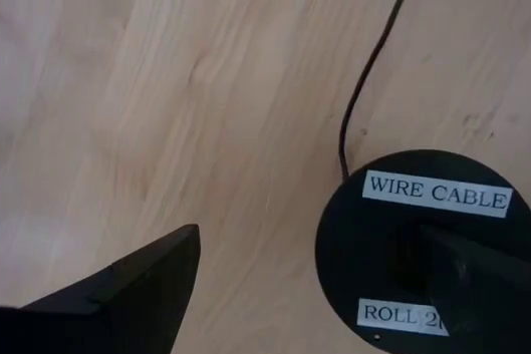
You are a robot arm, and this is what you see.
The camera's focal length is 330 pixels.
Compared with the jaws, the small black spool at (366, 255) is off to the right.
